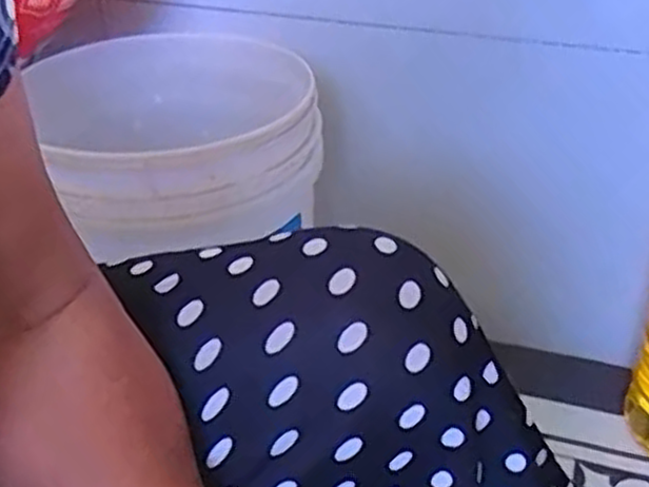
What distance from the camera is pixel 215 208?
685mm

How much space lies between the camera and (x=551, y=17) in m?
0.772

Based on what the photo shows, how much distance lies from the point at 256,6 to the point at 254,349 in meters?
0.566

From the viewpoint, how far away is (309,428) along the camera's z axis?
0.399 metres

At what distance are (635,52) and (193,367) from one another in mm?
558

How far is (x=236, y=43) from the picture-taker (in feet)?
2.864

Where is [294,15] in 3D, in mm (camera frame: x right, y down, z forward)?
(-32, -248, 862)

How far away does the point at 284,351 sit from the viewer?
39.4cm

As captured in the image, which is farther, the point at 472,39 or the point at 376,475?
the point at 472,39

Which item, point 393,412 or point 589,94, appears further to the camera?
point 589,94

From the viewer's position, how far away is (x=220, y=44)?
880mm

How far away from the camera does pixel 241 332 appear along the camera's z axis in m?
0.398

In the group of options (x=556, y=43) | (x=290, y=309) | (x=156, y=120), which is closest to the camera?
(x=290, y=309)

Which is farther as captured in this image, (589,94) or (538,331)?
(538,331)

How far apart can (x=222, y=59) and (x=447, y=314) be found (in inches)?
21.80

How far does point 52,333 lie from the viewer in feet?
1.140

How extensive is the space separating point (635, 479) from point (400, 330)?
0.549 m

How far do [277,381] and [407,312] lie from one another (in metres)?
0.073

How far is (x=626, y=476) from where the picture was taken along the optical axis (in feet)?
2.692

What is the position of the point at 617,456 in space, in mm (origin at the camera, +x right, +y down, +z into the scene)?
(320, 233, 846)

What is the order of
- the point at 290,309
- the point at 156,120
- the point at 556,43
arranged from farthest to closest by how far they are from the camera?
1. the point at 156,120
2. the point at 556,43
3. the point at 290,309

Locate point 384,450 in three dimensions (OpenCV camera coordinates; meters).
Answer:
(0.031, 0.108, 0.410)

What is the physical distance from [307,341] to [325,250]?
0.052 meters
